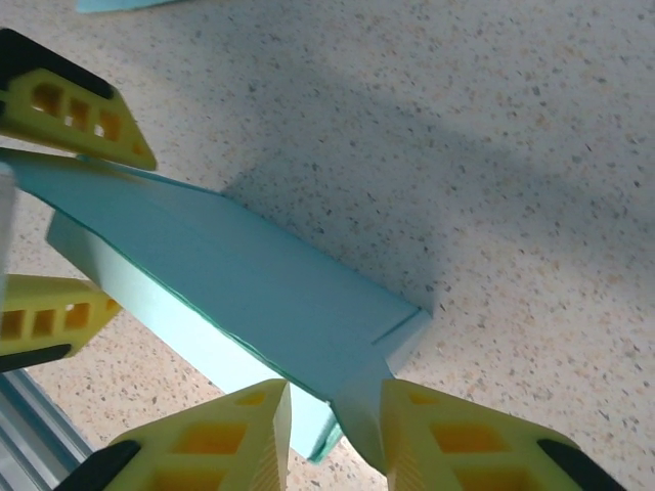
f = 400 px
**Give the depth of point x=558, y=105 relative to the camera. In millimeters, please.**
197 millimetres

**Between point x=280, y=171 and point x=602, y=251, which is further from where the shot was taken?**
Point x=280, y=171

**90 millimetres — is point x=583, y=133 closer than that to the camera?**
No

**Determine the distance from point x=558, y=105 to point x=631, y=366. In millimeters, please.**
128 millimetres

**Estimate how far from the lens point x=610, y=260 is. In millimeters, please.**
185 millimetres

